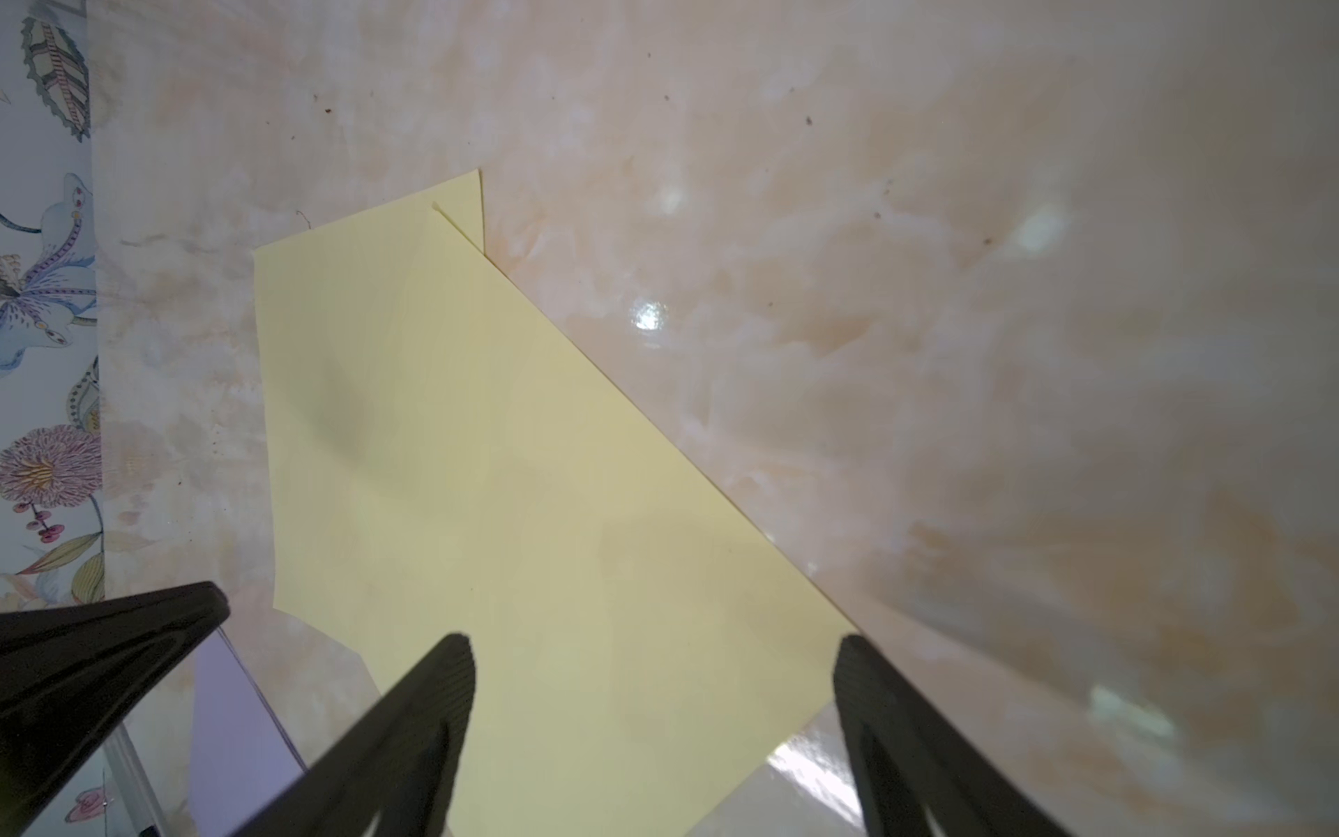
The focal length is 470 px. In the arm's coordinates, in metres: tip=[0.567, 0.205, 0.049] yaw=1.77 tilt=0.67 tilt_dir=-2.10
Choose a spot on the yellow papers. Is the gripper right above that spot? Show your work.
Yellow papers: at (506, 471)
Where the gripper would land: (724, 602)
Error right in the picture ≈ -0.083 m
Error up in the picture ≈ 0.025 m
Picture right, in the arm's axes = (cos(yaw), sin(yaw)) = (cos(1.77), sin(1.77)) = (-0.198, 0.980)
Picture up, in the arm's axes = (-sin(yaw), cos(yaw)) = (-0.980, -0.198)
Move = error right × picture right + error up × picture up = -0.083 × (-0.198, 0.980) + 0.025 × (-0.980, -0.198) = (-0.008, -0.086) m
New position = tip + move = (0.567, 0.205) + (-0.008, -0.086) = (0.559, 0.119) m
Length of the move = √((-0.008)² + (-0.086)²) = 0.086 m
Lined up (within 0.02 m)? 0.086 ≥ 0.02, so no
